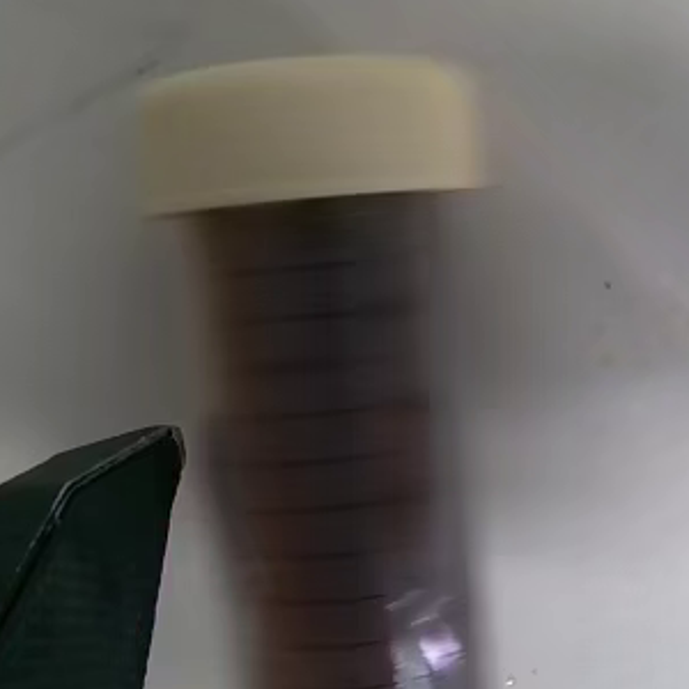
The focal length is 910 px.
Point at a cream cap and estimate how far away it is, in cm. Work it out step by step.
Position in the image: (345, 125)
Endpoints: (302, 59), (314, 196)
Span in the image = sqrt((314 - 302)^2 + (196 - 59)^2) = 138 px
Physical span ≈ 1.2 cm
Distance from the camera = focal length * physical span / span in the image = 910 * 1.2 / 138 = 7.9 cm
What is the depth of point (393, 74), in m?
0.08
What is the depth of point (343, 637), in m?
0.09
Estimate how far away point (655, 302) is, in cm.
10.7
